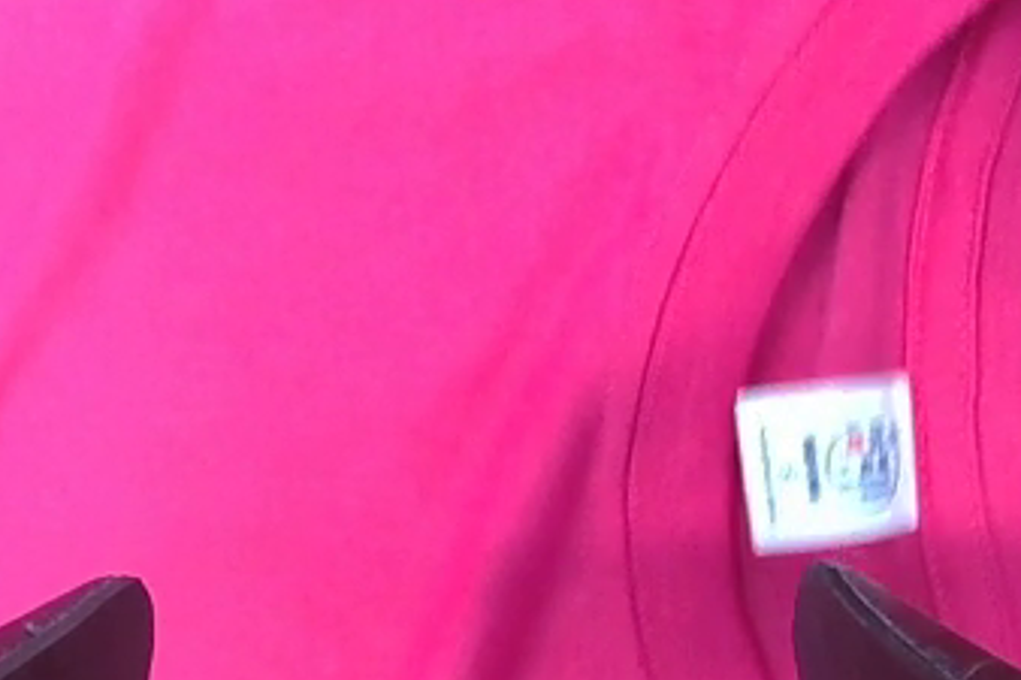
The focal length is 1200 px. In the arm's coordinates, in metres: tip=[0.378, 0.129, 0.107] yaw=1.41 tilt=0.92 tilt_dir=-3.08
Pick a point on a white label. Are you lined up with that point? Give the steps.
White label: pixel (823, 445)
Going straight down, the gripper lands at: (596, 556)
Gap right in the picture: about 0.040 m
Gap up in the picture: about 0.020 m
Picture right, in the arm's axes = (cos(yaw), sin(yaw)) = (cos(1.41), sin(1.41)) = (0.160, 0.987)
Picture up, in the arm's axes = (-sin(yaw), cos(yaw)) = (-0.987, 0.160)
Move = gap right * picture right + gap up * picture up = 0.040 * (0.160, 0.987) + 0.020 * (-0.987, 0.160) = (-0.013, 0.043) m
Goal = tip + move = (0.378, 0.129) + (-0.013, 0.043) = (0.365, 0.172) m
Distance to move = sqrt((-0.013)^2 + 0.043^2) = 0.045 m
Lined up (within 0.02 m)? 0.045 >= 0.02, so no
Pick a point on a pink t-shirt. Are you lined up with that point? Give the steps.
Pink t-shirt: pixel (267, 164)
Going straight down, the gripper lands at: (596, 556)
Gap right in the picture: about -0.064 m
Gap up in the picture: about 0.077 m
Picture right, in the arm's axes = (cos(yaw), sin(yaw)) = (cos(1.41), sin(1.41)) = (0.160, 0.987)
Picture up, in the arm's axes = (-sin(yaw), cos(yaw)) = (-0.987, 0.160)
Move = gap right * picture right + gap up * picture up = -0.064 * (0.160, 0.987) + 0.077 * (-0.987, 0.160) = (-0.086, -0.051) m
Goal = tip + move = (0.378, 0.129) + (-0.086, -0.051) = (0.292, 0.078) m
Distance to move = sqrt((-0.086)^2 + (-0.051)^2) = 0.100 m
Lined up (within 0.02 m)? 0.100 >= 0.02, so no
